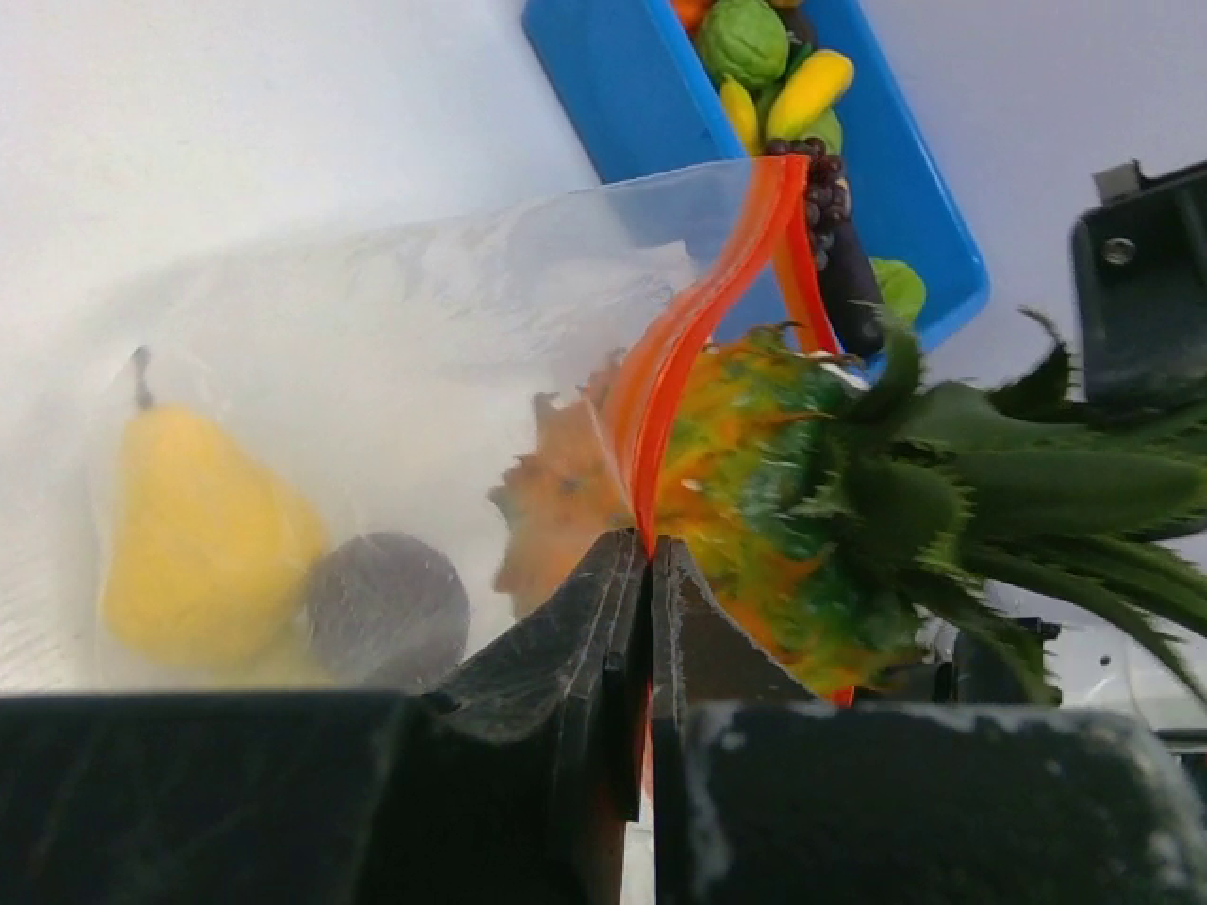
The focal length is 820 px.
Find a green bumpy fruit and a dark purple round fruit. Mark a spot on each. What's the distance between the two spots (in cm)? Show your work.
Green bumpy fruit: pixel (740, 38), depth: about 59.3 cm
Dark purple round fruit: pixel (385, 592), depth: about 33.8 cm
Offset in the image plane: about 39.9 cm
Depth offset = 59.3 - 33.8 = 25.5 cm
Straight-line distance = sqrt(offset in the image plane^2 + depth offset^2) = sqrt(39.9^2 + 25.5^2) = 47.4 cm
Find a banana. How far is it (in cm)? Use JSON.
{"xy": [823, 76], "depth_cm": 61.4}
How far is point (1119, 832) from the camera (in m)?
0.031
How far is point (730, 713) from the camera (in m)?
0.034
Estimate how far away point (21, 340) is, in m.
0.325
